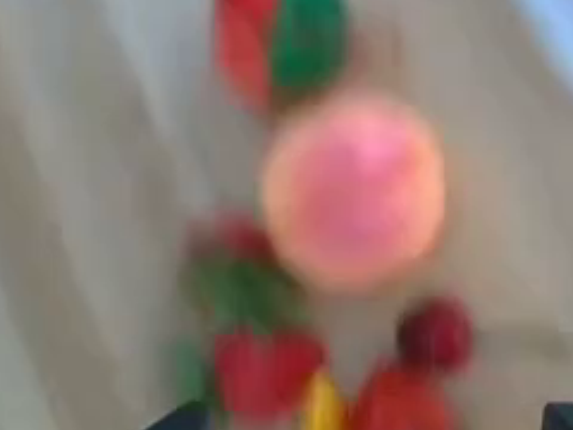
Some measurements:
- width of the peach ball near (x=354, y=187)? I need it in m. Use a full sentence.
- The real width of the peach ball near (x=354, y=187) is roughly 0.050 m.
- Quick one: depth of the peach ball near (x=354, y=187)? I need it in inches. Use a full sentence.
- The distance between the lens and the peach ball near (x=354, y=187) is 8.0 in.
